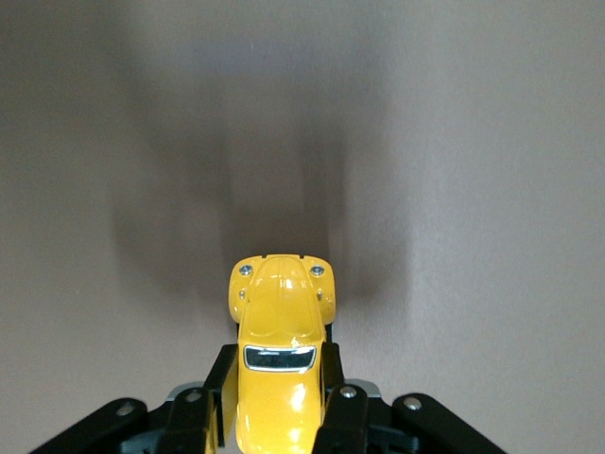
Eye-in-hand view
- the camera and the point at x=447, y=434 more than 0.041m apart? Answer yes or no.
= yes
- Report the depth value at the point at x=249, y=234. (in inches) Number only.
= 6.9
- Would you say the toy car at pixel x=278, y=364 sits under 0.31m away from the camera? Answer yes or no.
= yes
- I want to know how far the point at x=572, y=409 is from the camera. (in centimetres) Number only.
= 18.0
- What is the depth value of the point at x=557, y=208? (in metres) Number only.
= 0.166
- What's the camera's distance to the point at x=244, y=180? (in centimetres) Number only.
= 17.2
